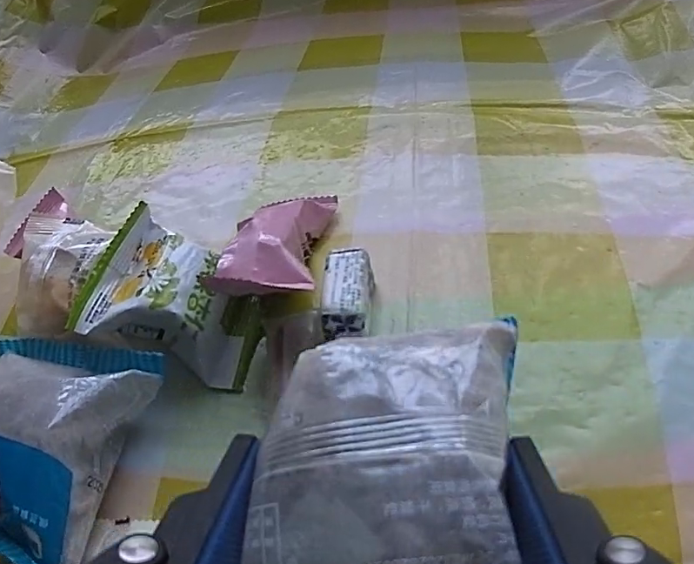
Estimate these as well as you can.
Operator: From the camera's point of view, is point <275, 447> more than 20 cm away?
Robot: No.
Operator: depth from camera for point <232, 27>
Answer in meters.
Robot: Its depth is about 0.421 m.
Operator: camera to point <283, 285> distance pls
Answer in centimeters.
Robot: Its depth is about 17.3 cm.
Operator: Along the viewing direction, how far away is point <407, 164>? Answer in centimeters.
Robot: Its depth is about 25.5 cm.
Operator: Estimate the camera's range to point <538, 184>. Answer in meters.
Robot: About 0.234 m from the camera.
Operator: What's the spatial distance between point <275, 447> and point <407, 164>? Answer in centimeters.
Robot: Somewhere around 18.3 cm.
